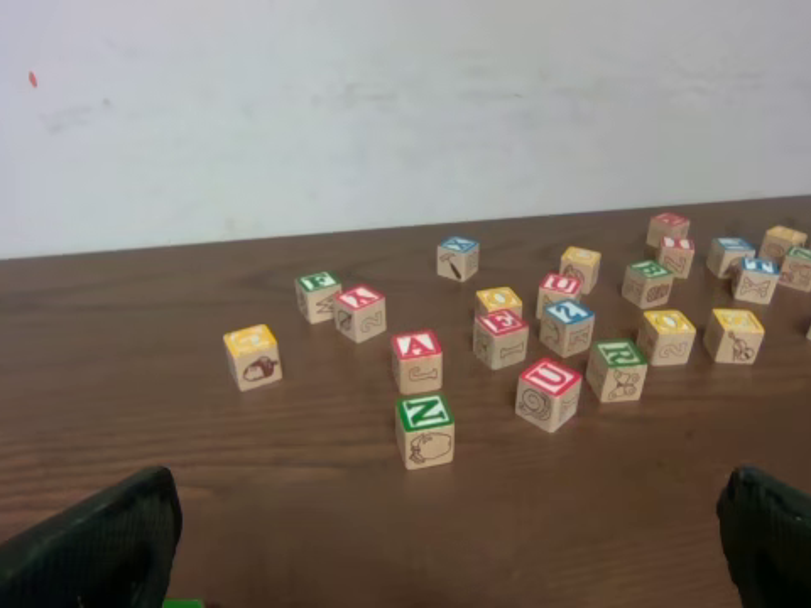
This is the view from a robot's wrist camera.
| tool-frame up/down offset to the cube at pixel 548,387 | Down by 12 centimetres. |
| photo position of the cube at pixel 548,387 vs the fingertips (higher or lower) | Higher. |
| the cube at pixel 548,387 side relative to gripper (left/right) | Right. |
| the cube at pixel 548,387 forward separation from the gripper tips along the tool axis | 21 centimetres. |
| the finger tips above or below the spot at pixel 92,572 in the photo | Above. |
